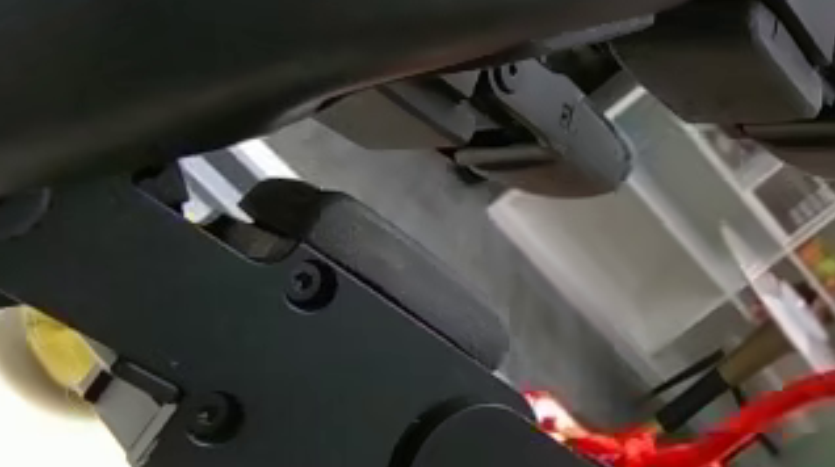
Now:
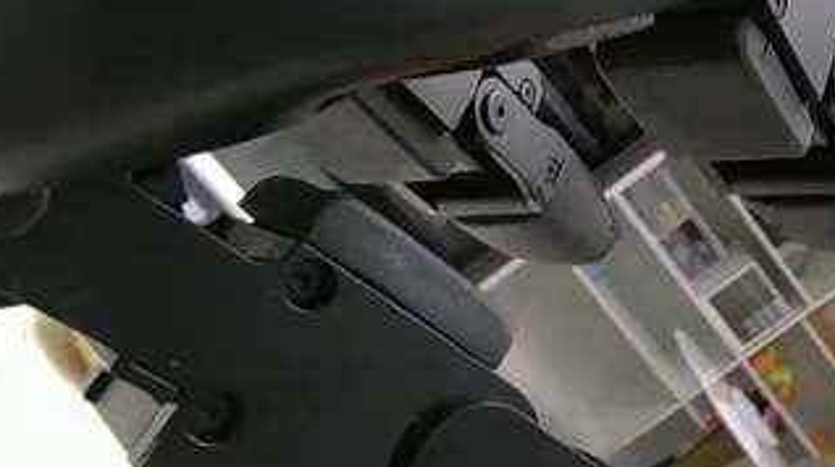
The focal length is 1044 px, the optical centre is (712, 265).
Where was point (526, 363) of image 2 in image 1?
[564, 259]
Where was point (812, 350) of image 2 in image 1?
out of view
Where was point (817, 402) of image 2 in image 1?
out of view
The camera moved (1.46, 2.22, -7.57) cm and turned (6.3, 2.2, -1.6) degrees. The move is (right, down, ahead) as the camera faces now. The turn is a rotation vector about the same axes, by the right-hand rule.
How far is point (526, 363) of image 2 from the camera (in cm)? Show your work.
Match in image 1: (564, 259)
Lens distortion: small
Corrected for the turn = (564, 259) rotated by (-6.3, -2.2, 1.6) degrees = (521, 370)
Parallax in y = 370 - 363 = 7 px, too small to triangulate
Depth by eye ≈ 402.3 cm
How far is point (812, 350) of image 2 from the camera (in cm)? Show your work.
Match in image 1: out of view, so can't triangulate
Depth by eye ≈ 424.9 cm
